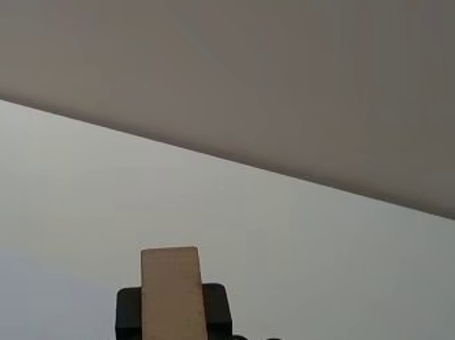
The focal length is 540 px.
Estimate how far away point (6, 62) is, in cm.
50.9
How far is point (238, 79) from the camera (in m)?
0.430
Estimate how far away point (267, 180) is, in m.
0.439
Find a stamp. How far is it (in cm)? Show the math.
Pixel: (175, 321)
Opposite edges: (142, 331), (207, 328)
Size in the image = √((207 − 142)² + (331 − 328)²) = 65 px
Actual size ≈ 1.8 cm
Distance from the camera = focal length × actual size / size in the image = 540 × 1.8 / 65 = 15.0 cm
